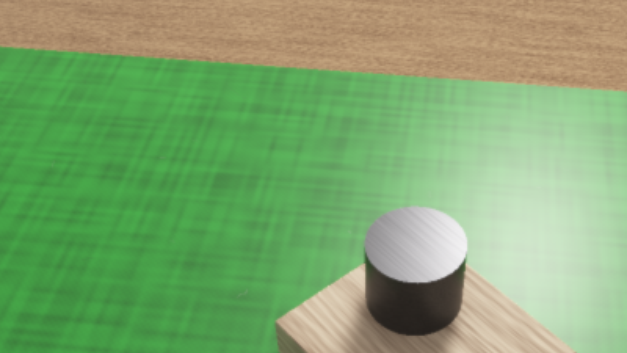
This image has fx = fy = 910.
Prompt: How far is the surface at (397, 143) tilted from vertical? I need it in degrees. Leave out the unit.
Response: 90

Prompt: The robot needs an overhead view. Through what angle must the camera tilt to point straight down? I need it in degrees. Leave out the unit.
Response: 47

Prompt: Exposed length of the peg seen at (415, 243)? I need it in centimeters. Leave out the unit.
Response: 2.9

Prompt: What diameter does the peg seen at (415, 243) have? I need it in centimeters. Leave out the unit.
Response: 3.6

